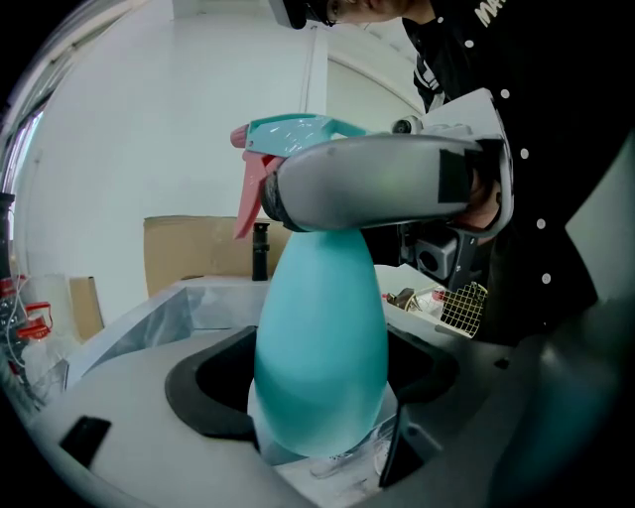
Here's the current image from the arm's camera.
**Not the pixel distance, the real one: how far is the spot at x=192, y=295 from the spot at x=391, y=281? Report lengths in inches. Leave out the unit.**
45.5

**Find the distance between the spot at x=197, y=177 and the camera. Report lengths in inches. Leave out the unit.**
16.8

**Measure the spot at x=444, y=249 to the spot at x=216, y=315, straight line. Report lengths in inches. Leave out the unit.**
19.4

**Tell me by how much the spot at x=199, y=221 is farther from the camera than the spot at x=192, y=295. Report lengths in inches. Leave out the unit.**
4.5

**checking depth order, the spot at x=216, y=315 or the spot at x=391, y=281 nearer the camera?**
spot at x=216, y=315

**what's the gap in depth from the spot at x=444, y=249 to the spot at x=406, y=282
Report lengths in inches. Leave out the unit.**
41.4

